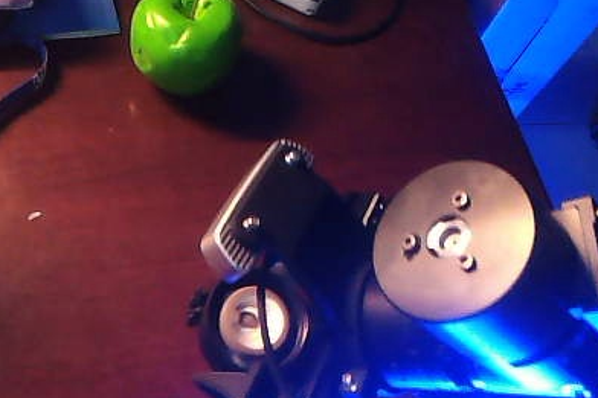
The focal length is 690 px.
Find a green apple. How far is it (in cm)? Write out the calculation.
Location: (185, 31)
Endpoints: (130, 38), (240, 38)
Size in pixels = 240 - 130 = 110 px
Actual size ~ 7.6 cm
Distance from the camera = focal length * actual size / size in pixels = 690 * 7.6 / 110 = 47.7 cm
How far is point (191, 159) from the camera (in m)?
0.49
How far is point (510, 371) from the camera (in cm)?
26.0
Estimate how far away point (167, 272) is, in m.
0.45
